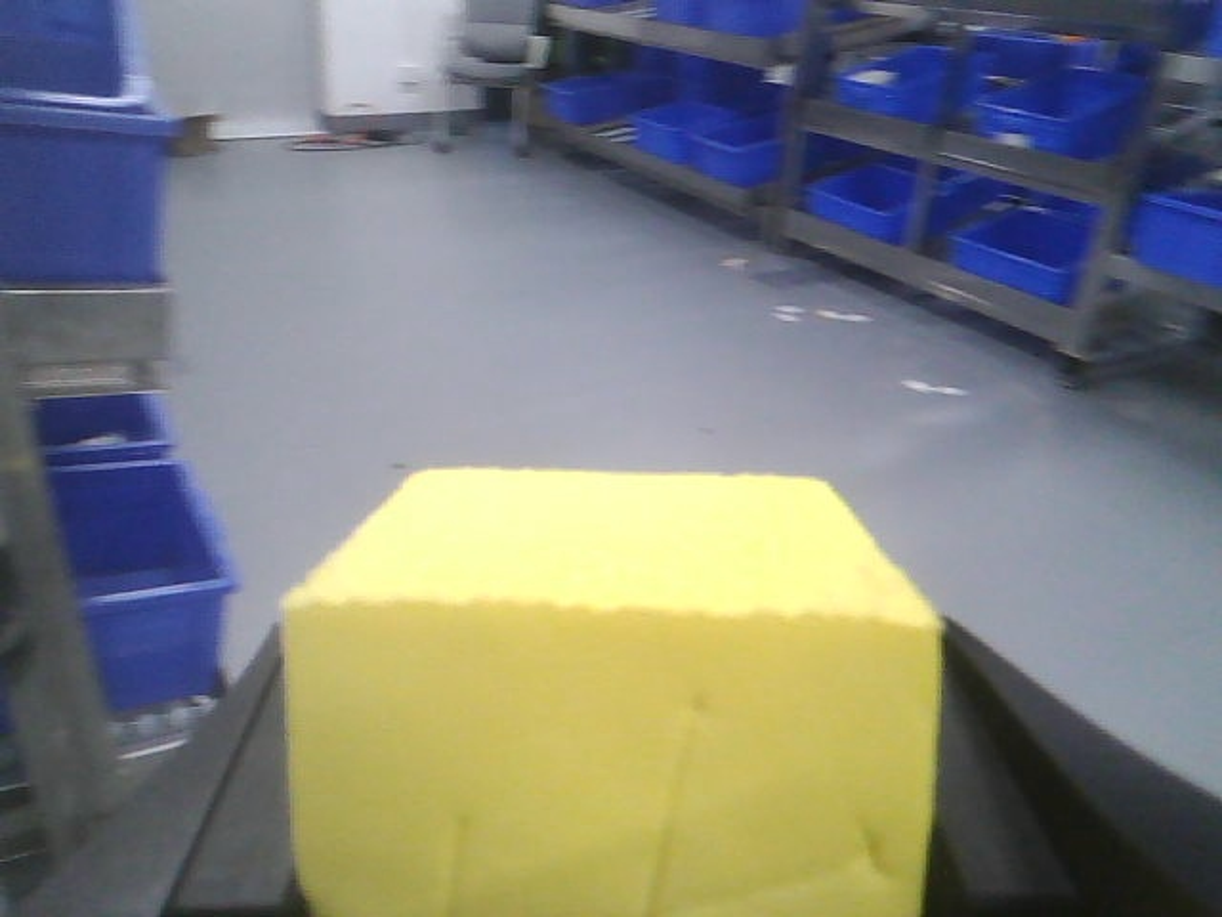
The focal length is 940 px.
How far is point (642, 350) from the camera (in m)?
2.705
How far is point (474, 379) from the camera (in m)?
2.515
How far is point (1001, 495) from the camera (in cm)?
204.3
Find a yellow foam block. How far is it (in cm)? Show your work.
Location: (611, 707)
Opposite edges: (287, 692), (940, 692)
Apparent span = 940 − 287 = 653 px
Actual span ≈ 5.3 cm
Depth = focal length × actual span / apparent span = 940 × 5.3 / 653 = 7.6 cm
